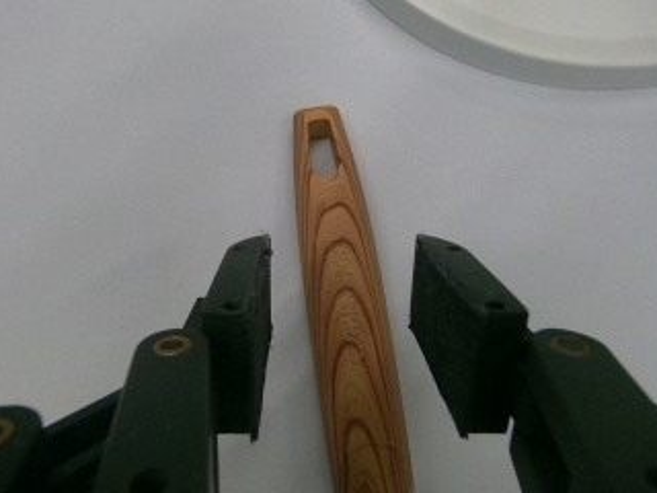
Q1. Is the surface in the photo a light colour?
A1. Yes, the surface is white or very pale.

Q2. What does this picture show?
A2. A brown wood-grain handle with a hole near its end lies on a white surface between two dark gripper fingers, with part of a pale rounded object at the top right.

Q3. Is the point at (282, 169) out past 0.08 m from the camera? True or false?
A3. True.

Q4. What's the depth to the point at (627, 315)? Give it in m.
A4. Around 0.142 m.

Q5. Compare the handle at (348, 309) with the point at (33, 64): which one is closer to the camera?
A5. The handle at (348, 309).

